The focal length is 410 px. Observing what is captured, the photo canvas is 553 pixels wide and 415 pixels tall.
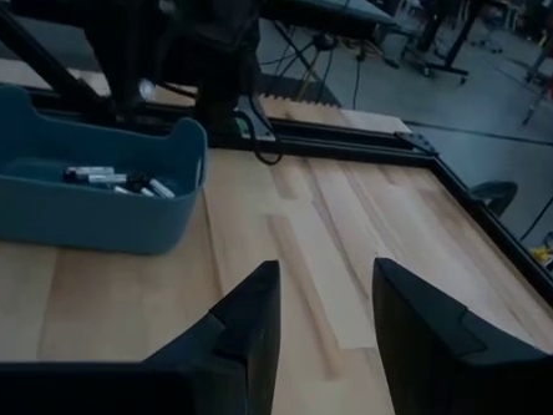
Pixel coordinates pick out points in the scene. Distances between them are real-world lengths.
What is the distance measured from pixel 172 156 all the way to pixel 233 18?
15.6 cm

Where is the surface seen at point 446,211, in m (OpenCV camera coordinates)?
(0.243, 0.005, 0.579)

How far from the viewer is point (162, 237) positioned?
354 mm

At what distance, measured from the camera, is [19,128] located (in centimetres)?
39.4

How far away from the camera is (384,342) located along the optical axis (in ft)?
0.296

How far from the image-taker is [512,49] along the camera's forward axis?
4706 mm

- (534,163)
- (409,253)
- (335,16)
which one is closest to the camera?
(409,253)

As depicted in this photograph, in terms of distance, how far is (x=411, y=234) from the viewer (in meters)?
0.510

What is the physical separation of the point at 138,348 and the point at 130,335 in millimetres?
13

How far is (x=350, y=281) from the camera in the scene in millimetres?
417

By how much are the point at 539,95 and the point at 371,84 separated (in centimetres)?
200.8

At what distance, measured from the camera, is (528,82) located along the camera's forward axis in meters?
4.404

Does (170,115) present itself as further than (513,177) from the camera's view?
No

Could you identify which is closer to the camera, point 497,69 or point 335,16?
point 335,16

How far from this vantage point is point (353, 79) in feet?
11.249

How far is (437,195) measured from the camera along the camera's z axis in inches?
23.97

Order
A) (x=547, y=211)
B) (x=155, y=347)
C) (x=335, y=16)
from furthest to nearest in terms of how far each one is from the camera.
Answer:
1. (x=547, y=211)
2. (x=335, y=16)
3. (x=155, y=347)

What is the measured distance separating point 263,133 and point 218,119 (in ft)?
0.214

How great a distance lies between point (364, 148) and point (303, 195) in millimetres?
170

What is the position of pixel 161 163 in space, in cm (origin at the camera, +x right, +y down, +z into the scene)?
(-12.6, -4.8, 44.8)

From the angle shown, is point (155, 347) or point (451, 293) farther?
point (451, 293)

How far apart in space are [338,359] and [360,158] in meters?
0.354

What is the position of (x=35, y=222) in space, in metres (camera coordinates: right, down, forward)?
(-0.193, 0.012, 0.324)
